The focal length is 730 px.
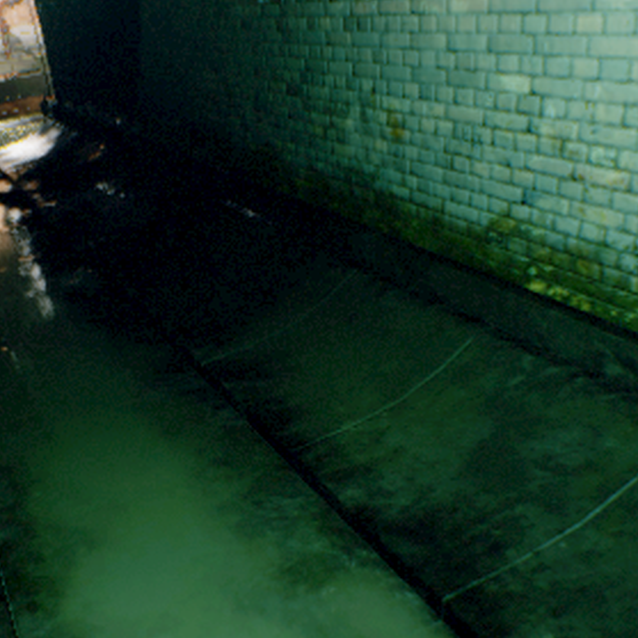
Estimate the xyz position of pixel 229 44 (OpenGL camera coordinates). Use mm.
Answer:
(-842, 2388, -6652)

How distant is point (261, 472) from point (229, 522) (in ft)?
1.47

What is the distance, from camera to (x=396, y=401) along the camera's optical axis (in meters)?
4.31

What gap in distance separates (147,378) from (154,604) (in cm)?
218

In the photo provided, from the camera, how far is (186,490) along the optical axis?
12.8 ft

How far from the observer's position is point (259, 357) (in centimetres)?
499

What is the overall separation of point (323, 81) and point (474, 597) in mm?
3839

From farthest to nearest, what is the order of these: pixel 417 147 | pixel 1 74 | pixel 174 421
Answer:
pixel 1 74 > pixel 417 147 > pixel 174 421

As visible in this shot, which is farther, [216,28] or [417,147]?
[216,28]

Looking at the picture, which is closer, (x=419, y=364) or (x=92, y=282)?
(x=419, y=364)

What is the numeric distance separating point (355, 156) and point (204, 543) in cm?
307

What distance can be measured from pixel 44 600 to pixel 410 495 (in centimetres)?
183

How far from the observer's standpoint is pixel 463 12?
13.9ft

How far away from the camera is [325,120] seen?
5655 millimetres

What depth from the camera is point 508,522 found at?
3.40 meters

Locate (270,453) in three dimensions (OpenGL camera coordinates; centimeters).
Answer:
(-30, -80, -421)

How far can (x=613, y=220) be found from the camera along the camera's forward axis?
3777mm

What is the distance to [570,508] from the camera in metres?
3.41

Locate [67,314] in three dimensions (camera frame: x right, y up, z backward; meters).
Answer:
(-2.24, 0.03, -6.22)

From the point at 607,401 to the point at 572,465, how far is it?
38 centimetres

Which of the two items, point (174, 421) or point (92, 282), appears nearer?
point (174, 421)

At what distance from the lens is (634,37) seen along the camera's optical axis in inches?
136

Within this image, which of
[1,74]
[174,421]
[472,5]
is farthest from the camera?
[1,74]
